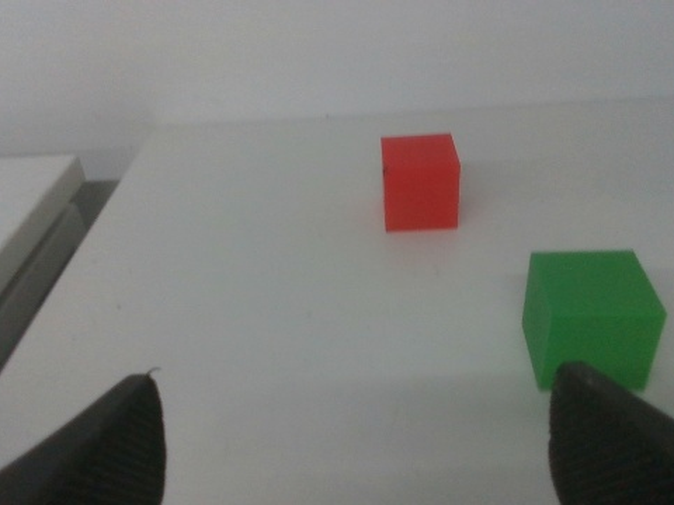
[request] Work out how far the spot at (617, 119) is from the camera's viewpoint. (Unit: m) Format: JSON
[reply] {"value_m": 0.578}
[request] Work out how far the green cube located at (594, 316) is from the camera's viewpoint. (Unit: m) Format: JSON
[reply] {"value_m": 0.286}
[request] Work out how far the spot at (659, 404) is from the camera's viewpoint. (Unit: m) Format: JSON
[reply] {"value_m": 0.305}
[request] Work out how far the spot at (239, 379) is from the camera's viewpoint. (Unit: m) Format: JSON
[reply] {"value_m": 0.337}
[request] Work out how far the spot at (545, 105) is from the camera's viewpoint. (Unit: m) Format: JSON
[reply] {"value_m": 0.613}
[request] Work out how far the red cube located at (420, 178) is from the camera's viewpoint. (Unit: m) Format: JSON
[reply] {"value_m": 0.418}
